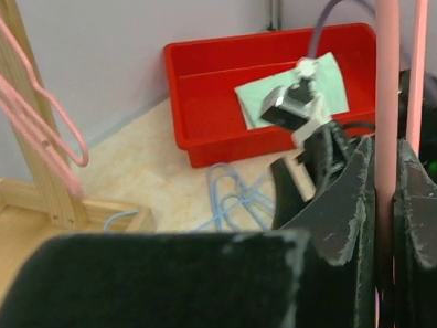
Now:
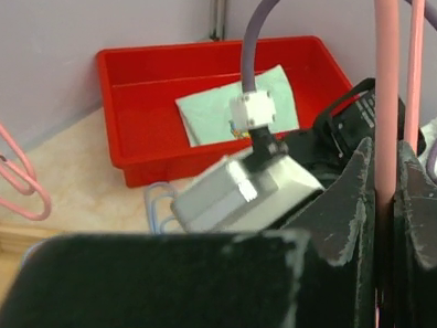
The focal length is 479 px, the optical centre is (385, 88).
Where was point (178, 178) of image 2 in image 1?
[237, 159]
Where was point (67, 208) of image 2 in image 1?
[141, 186]
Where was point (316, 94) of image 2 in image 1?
[366, 79]
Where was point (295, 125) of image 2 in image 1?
[344, 108]
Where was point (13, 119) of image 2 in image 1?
[95, 108]
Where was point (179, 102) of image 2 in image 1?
[237, 89]
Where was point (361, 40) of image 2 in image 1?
[408, 24]
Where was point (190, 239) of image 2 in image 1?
on the gripper
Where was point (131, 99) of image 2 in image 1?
[196, 89]
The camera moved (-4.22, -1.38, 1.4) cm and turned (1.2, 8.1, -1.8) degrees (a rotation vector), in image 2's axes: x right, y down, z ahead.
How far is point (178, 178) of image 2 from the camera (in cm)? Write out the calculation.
Match in image 1: (237, 159)
Lens distortion: small
Corrected for the turn = (237, 159) rotated by (-1.2, -8.1, 1.8) degrees = (156, 168)
Shift in x = 156 - 178 = -22 px
Pixels from centre = 156 - 385 = -229 px
Depth = (focal length * move right - pixels from centre * move ahead) / shift = (479 * (-4.22) - (-229) * 1.4) / (-22) = (-2021.38 - (-320.6)) / (-22) = -1700.78 / (-22) = 77.3 cm
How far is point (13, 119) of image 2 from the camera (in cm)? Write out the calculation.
Match in image 1: (95, 108)
Lens distortion: too large to triangulate
Depth: about 74.5 cm
